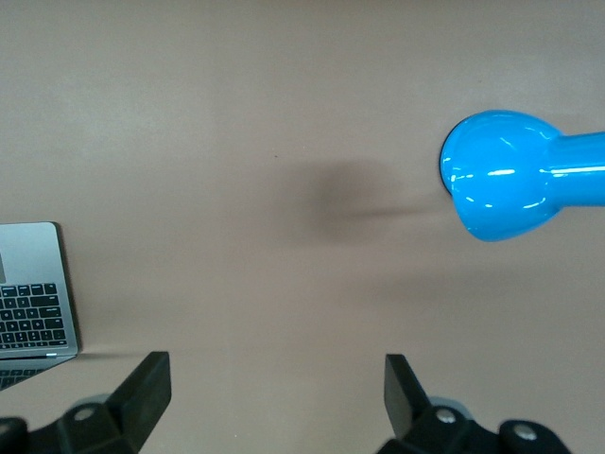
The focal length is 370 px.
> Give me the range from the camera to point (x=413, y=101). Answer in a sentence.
From the viewpoint of this photo, point (x=413, y=101) is 52.3cm away.
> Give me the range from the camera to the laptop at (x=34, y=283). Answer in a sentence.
From the viewpoint of this photo, the laptop at (x=34, y=283) is 54.2cm away.
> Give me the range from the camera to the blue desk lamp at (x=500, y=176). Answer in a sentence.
From the viewpoint of this photo, the blue desk lamp at (x=500, y=176) is 29.9cm away.
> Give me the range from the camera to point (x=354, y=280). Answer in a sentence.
From the viewpoint of this photo, point (x=354, y=280) is 56.9cm away.
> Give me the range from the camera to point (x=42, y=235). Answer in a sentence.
From the viewpoint of this photo, point (x=42, y=235) is 53.0cm away.
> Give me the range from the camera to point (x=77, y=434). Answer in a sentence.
From the viewpoint of this photo, point (x=77, y=434) is 9.6cm away.
